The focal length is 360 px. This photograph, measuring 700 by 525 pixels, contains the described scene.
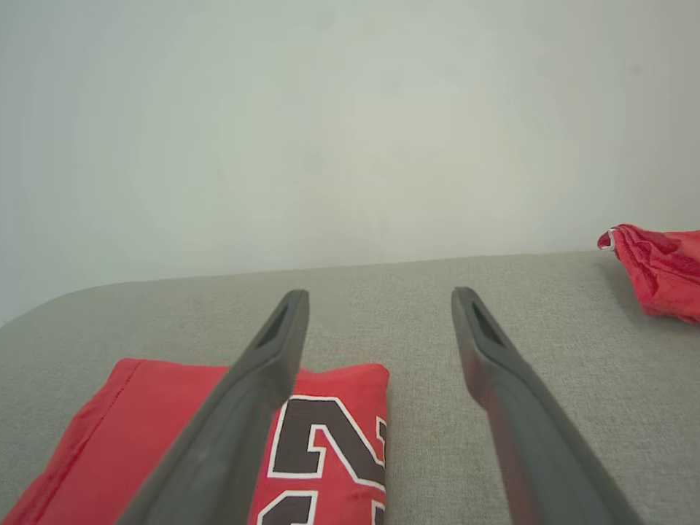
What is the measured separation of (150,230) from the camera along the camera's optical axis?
2.458 ft

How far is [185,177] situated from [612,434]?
720 mm

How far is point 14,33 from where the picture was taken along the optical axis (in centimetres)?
65.8

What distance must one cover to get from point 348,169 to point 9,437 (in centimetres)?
51.5

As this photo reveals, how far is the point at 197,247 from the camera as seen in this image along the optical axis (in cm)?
74.0

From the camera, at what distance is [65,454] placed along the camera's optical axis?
22.8 centimetres

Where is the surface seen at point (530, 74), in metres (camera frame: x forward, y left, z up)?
(0.498, -0.256, 0.269)

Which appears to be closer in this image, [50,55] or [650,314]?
[650,314]

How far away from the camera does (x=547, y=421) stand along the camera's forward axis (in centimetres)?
6.1

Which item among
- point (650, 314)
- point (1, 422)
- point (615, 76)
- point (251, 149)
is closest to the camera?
point (650, 314)

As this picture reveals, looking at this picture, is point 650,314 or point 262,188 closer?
point 650,314

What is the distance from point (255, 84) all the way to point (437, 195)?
1.103 ft

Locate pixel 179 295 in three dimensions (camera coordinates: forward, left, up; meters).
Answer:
(0.497, 0.226, -0.045)

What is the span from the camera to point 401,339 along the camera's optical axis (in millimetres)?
308

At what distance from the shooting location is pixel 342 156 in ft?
1.99

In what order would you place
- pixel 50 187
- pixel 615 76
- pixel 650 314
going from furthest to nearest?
pixel 50 187, pixel 615 76, pixel 650 314

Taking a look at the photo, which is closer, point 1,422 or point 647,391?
point 647,391

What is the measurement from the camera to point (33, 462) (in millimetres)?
270

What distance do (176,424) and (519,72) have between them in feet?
1.90

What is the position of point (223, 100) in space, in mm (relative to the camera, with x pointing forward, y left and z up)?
(618, 203, 260)

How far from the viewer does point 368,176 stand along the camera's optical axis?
2.001 ft

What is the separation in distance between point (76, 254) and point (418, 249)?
726 millimetres

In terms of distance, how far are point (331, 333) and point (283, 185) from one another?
15.12 inches
